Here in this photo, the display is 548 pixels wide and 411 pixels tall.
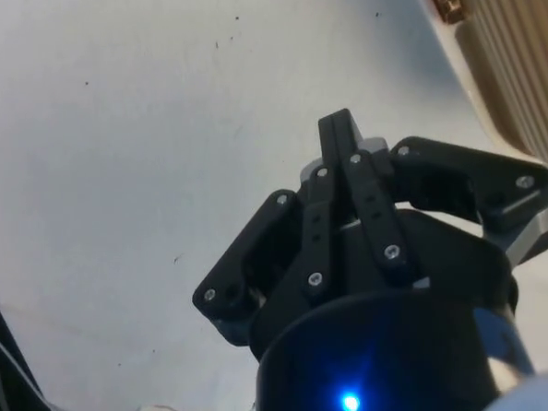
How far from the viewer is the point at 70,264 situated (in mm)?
624

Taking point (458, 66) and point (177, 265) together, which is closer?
point (458, 66)

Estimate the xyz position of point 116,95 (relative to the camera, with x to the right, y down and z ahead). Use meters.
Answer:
(-0.136, -0.096, 0.490)

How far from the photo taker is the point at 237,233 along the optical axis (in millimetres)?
591

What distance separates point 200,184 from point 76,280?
207mm

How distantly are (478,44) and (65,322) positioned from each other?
57.5cm

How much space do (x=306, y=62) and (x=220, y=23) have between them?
77 millimetres

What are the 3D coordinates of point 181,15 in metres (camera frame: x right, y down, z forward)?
(-0.073, -0.149, 0.446)

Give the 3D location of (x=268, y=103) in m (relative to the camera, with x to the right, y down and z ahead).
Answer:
(-0.004, -0.089, 0.492)

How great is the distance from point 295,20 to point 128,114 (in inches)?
6.68

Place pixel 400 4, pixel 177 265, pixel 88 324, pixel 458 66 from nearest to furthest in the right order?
pixel 458 66
pixel 400 4
pixel 177 265
pixel 88 324

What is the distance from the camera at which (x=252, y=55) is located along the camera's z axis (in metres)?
0.465

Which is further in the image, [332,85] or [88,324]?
[88,324]

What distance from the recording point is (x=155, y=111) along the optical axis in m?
0.500

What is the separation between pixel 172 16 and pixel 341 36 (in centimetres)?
13.5

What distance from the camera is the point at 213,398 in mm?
779

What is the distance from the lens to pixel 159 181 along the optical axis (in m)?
0.548

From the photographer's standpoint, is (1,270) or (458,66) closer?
(458,66)

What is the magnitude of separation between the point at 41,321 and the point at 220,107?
0.381m

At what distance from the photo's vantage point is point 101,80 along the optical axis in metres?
0.482

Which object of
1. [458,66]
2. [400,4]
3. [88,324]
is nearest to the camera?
[458,66]

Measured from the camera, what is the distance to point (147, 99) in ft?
1.615

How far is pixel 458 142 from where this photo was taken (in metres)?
0.514
